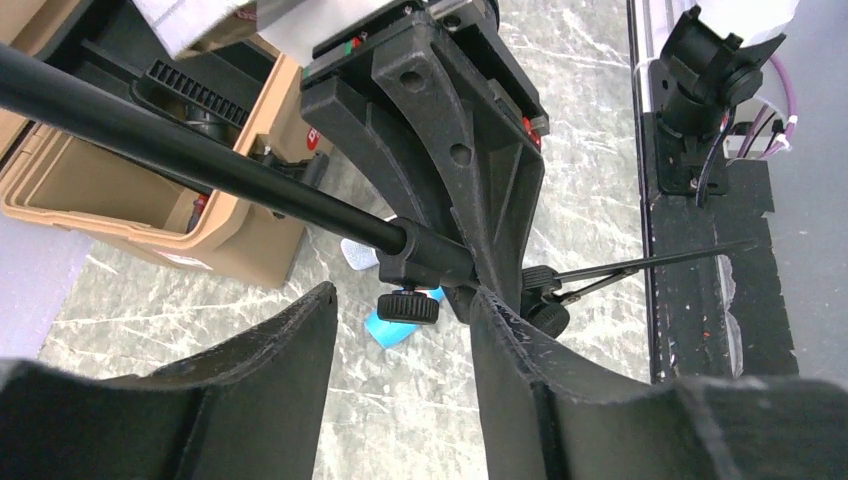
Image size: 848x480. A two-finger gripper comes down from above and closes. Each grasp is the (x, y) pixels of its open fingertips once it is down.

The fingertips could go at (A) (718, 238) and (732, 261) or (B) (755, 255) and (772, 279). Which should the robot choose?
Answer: A

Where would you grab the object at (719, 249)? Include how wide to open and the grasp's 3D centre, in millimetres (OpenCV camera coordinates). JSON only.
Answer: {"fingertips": [[679, 234], [702, 283]], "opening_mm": 56, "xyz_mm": [275, 16, 439]}

